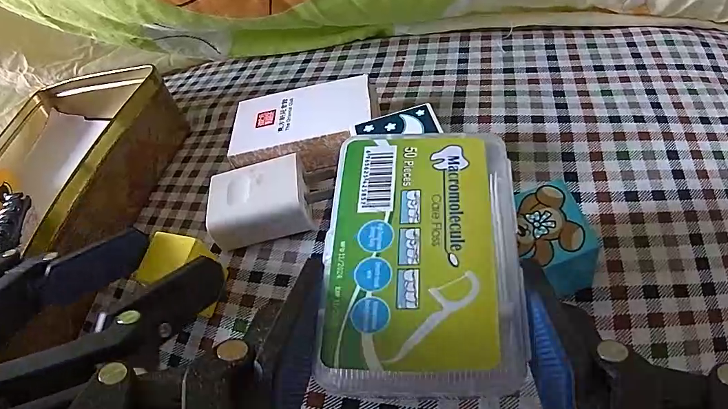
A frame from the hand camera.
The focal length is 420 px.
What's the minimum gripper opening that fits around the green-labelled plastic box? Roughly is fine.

Roughly 5 cm

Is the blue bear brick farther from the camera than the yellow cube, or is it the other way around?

The yellow cube

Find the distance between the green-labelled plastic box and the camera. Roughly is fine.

Roughly 10 cm

